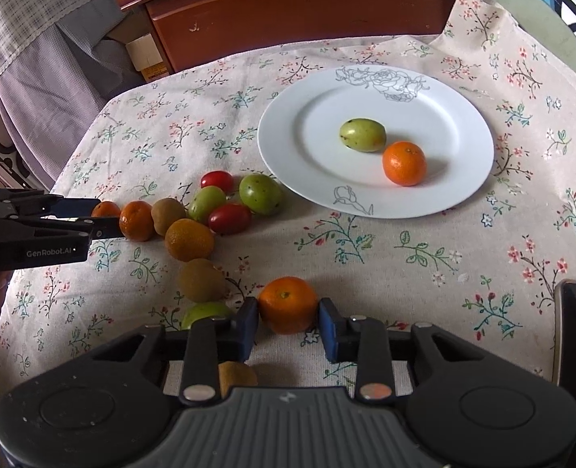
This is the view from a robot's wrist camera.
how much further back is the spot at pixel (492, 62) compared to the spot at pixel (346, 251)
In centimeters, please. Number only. 5.7
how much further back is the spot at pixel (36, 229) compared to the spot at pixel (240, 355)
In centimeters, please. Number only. 5.1
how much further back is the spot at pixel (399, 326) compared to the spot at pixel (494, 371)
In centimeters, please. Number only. 10.0
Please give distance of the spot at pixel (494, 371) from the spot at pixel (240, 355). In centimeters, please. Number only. 7.8
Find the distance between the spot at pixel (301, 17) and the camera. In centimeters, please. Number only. 31.5
